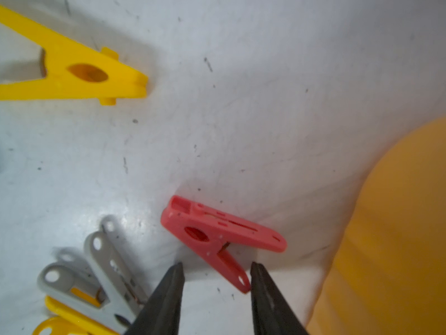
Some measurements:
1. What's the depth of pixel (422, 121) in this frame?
85 mm
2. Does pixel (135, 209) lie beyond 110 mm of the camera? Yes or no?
no
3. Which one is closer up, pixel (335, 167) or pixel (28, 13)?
pixel (28, 13)
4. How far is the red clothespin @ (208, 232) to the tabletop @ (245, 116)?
47 mm
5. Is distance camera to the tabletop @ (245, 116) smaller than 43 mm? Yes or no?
no
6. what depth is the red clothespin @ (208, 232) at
77 mm
